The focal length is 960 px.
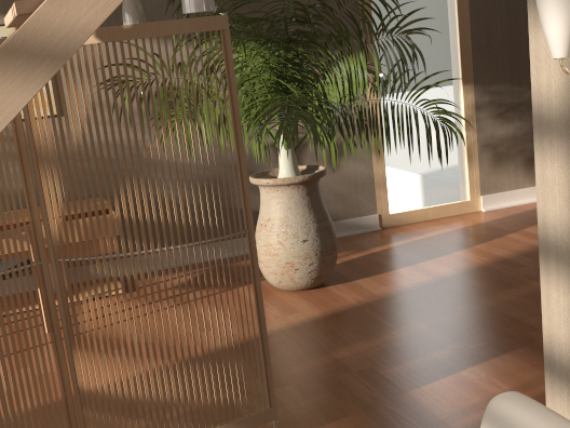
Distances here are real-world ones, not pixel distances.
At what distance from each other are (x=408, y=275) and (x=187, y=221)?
181 centimetres

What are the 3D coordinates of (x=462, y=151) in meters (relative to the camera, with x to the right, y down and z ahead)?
(1.40, -0.49, 7.59)

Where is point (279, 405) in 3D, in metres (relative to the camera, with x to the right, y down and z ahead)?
(-0.03, 0.83, 4.12)

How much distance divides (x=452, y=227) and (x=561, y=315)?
15.4ft

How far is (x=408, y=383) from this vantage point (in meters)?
4.20

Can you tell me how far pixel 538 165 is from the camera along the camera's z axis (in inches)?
101

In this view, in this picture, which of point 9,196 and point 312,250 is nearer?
point 312,250

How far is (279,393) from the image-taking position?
4.26m

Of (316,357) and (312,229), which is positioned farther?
(312,229)

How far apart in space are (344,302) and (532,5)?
129 inches

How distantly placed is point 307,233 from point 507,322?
1410 mm

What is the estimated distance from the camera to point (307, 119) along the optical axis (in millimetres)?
4917

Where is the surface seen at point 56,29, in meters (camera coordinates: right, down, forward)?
(-0.50, -0.40, 2.16)

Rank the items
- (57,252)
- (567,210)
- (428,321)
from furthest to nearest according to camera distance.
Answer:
(428,321)
(57,252)
(567,210)

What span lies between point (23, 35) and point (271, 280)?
387cm

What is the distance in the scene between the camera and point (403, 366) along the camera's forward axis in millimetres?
4413

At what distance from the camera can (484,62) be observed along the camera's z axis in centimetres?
752

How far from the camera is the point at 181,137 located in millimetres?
6889

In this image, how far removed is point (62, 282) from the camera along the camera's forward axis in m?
3.46

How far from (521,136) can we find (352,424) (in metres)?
4.46

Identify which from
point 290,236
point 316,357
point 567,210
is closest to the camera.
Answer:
point 567,210

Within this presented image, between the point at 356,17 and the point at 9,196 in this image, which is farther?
the point at 356,17

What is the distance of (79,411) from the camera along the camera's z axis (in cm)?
355
